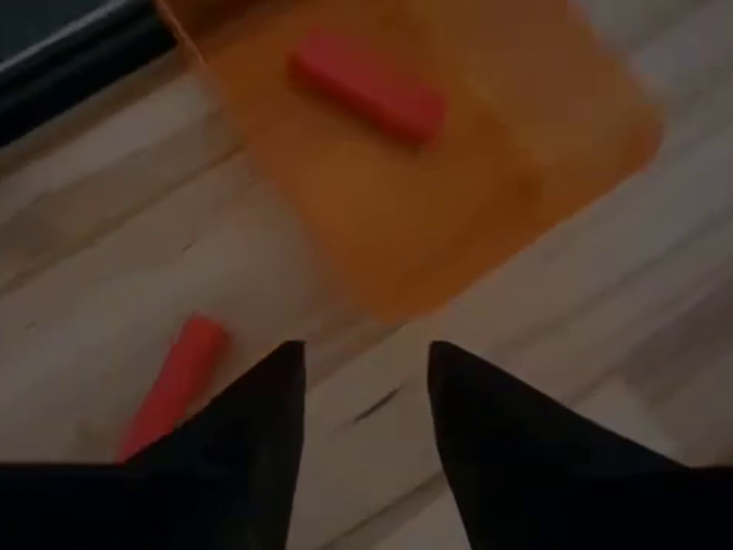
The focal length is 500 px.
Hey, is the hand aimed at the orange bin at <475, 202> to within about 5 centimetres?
no
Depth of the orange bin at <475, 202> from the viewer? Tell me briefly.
23.4 centimetres or so.
